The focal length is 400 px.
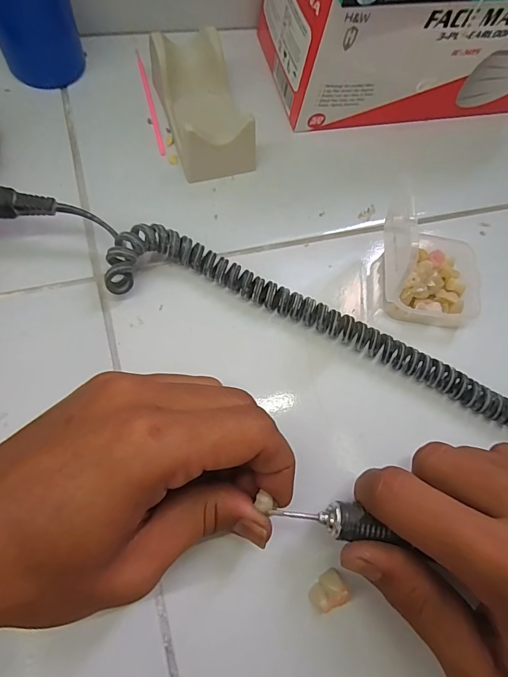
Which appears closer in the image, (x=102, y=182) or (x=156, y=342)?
(x=156, y=342)

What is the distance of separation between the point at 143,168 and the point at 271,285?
11.7 cm

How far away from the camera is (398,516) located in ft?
0.52

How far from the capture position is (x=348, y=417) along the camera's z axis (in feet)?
0.73

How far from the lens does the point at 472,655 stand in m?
0.15

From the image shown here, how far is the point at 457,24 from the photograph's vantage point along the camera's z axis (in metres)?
0.23

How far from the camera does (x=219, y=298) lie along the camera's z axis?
238 mm

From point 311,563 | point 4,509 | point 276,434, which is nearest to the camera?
point 4,509

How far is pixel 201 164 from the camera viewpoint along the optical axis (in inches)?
9.75

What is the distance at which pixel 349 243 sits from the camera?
0.860 feet

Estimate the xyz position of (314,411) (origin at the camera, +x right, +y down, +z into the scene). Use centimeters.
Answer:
(3.4, 4.1, 22.3)

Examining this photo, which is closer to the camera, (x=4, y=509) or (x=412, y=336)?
(x=4, y=509)

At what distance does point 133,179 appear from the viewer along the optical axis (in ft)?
0.83

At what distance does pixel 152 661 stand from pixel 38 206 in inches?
8.81

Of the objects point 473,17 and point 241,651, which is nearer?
point 241,651

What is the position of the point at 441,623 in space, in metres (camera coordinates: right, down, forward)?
(0.074, 0.112, 0.157)

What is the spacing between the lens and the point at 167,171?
261mm

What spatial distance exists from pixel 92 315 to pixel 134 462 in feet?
0.39

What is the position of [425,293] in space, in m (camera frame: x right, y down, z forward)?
(0.107, -0.028, 0.247)

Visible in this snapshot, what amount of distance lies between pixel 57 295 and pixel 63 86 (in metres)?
0.15

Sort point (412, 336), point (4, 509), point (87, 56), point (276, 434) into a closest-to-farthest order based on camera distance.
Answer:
1. point (4, 509)
2. point (276, 434)
3. point (412, 336)
4. point (87, 56)

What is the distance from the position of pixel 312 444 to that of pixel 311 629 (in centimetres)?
8.5

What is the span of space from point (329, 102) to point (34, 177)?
0.657 ft
